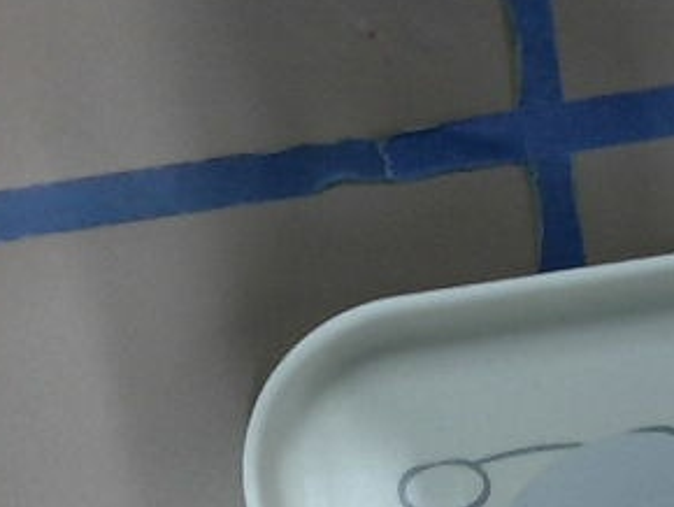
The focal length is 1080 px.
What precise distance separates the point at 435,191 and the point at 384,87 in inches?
0.89

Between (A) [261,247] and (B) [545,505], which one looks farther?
(A) [261,247]

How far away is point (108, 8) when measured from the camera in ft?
0.705

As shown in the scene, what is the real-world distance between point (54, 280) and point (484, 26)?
0.098 metres

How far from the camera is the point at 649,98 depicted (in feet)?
0.694

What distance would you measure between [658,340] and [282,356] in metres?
0.076

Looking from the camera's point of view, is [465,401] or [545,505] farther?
[465,401]

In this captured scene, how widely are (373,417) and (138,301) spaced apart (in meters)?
0.052

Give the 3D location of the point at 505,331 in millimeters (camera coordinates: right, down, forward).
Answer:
(33, 15, 212)

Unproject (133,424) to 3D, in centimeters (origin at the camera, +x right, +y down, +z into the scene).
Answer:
(-4.1, 3.5, 22.1)

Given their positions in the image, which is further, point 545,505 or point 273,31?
point 273,31

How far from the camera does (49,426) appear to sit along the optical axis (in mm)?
222

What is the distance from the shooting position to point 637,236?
0.213 m

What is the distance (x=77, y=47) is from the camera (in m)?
0.216

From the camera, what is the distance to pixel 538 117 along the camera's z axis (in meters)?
0.213

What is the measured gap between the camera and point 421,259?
0.708 ft

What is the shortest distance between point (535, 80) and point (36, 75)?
0.097 metres

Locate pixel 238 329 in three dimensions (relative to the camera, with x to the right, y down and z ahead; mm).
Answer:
(-20, 15, 219)

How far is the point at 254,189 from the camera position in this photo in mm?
216

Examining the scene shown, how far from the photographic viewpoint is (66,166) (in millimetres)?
218

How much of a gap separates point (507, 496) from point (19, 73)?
0.127 meters
